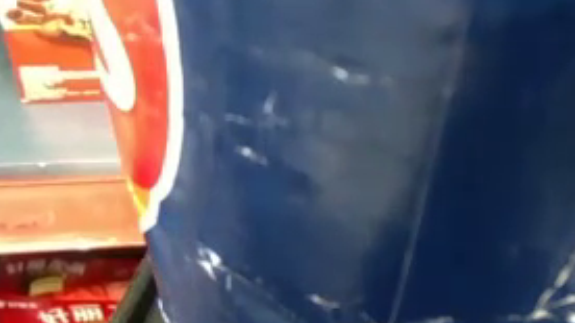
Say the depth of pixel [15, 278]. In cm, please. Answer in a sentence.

Pixel [15, 278] lies at roughly 63.9 cm from the camera.

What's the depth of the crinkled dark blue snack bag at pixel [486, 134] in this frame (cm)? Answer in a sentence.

By my estimate, the crinkled dark blue snack bag at pixel [486, 134] is 4.2 cm from the camera.

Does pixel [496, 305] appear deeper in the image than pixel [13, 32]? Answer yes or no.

No

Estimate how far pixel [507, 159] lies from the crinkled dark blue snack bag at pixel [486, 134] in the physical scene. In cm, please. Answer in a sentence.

A straight line from the crinkled dark blue snack bag at pixel [486, 134] to pixel [507, 159] would be 0.2 cm long.

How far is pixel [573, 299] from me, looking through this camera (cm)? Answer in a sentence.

Looking through the camera, pixel [573, 299] is about 4.9 cm away.

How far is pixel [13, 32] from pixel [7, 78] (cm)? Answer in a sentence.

The actual distance between pixel [13, 32] and pixel [7, 78] is close to 4.8 cm.

